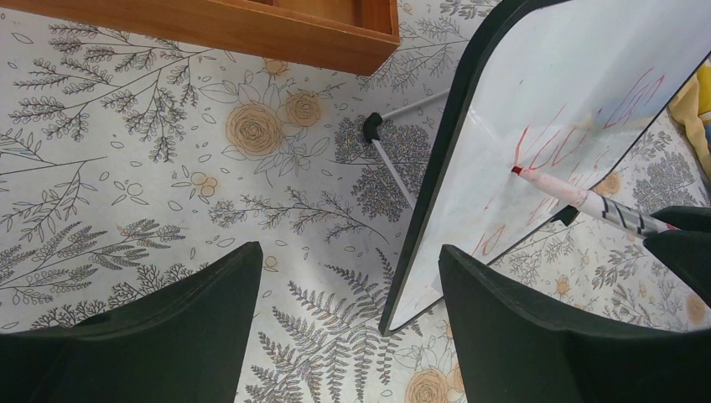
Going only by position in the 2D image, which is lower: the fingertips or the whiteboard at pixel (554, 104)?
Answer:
The fingertips are lower in the 2D image.
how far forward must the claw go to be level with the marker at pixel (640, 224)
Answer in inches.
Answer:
0.3in in the pointing direction.
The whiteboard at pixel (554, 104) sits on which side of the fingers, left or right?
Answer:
Right, I think.
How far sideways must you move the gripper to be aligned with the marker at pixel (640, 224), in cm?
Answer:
That's 12.1cm right.
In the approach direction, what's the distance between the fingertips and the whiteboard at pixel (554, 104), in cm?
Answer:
Something like 3.9cm.
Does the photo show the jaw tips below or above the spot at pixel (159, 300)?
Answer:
The jaw tips appear above the spot at pixel (159, 300) in the photo.
